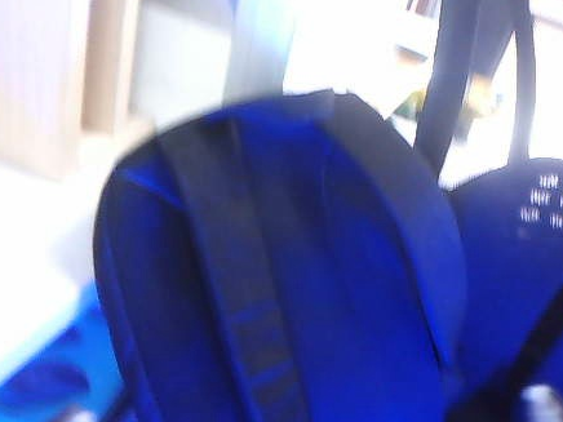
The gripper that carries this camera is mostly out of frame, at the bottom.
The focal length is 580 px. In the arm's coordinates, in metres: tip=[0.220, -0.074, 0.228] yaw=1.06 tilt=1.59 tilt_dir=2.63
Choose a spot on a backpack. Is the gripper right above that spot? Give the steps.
Backpack: pixel (279, 306)
Going straight down, the gripper lands: below the image
Offset right in the image ≈ 0.006 m
Offset up in the image ≈ 0.286 m
Image right, in the arm's axes = (cos(yaw), sin(yaw)) = (cos(1.06), sin(1.06)) = (0.489, 0.872)
Image up, in the arm's axes = (-sin(yaw), cos(yaw)) = (-0.872, 0.489)
Move = offset right · image right + offset up · image up = 0.006 · (0.489, 0.872) + 0.286 · (-0.872, 0.489) = (-0.246, 0.145) m
New position = tip + move = (0.220, -0.074) + (-0.246, 0.145) = (-0.026, 0.071) m
Length of the move = √((-0.246)² + 0.145²) = 0.286 m
Lined up (within 0.02 m)? 0.286 ≥ 0.02, so no
